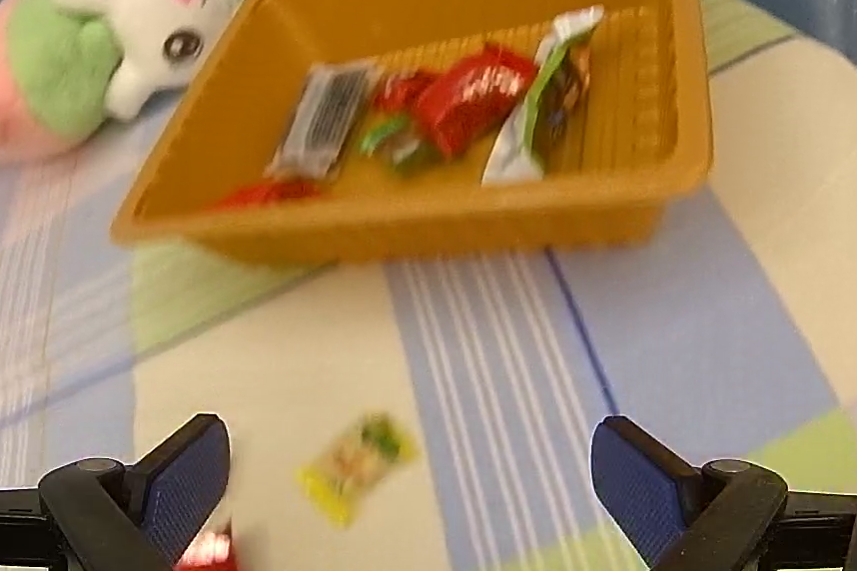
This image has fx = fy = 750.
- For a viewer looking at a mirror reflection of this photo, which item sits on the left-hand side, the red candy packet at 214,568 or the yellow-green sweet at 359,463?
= the yellow-green sweet
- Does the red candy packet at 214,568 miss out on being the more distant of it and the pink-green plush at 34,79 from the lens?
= yes
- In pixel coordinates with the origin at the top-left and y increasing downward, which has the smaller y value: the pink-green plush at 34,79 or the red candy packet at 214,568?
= the pink-green plush
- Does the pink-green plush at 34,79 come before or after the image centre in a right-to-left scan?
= after
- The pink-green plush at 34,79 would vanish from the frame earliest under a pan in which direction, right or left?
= right
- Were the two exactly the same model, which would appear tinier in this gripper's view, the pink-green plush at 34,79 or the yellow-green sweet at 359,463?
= the pink-green plush
